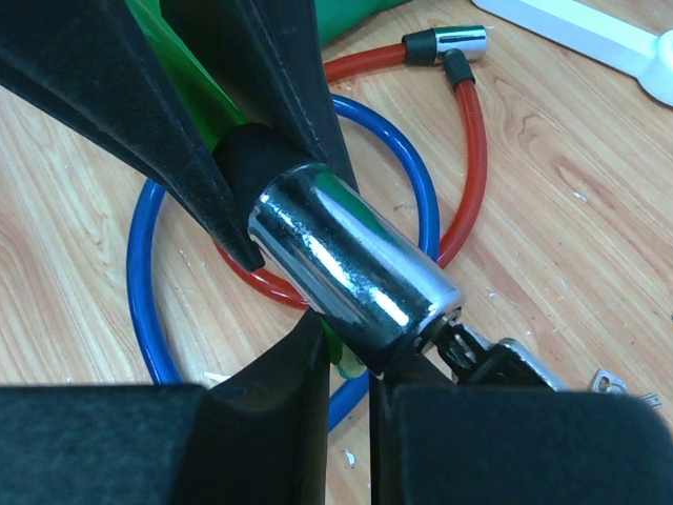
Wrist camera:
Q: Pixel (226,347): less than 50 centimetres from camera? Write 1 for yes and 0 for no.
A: 1
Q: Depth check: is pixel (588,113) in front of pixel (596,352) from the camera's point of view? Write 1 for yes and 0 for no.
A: 0
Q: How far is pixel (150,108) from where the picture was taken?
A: Approximately 7.0 centimetres
